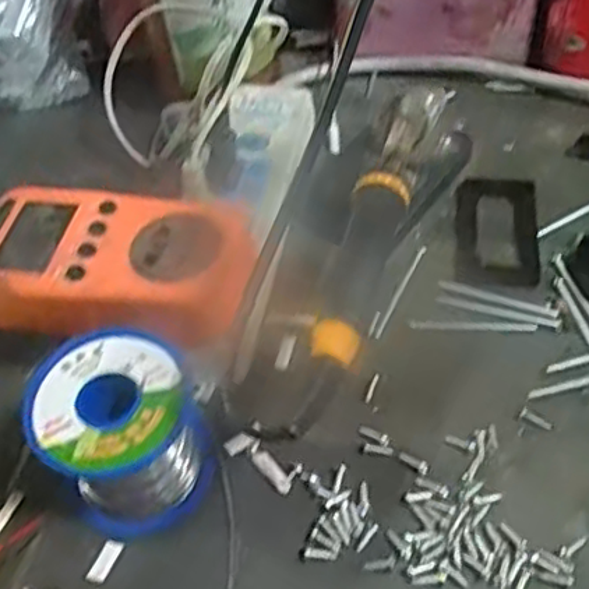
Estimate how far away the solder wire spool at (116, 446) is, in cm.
33.2
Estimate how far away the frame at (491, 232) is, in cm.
43.4
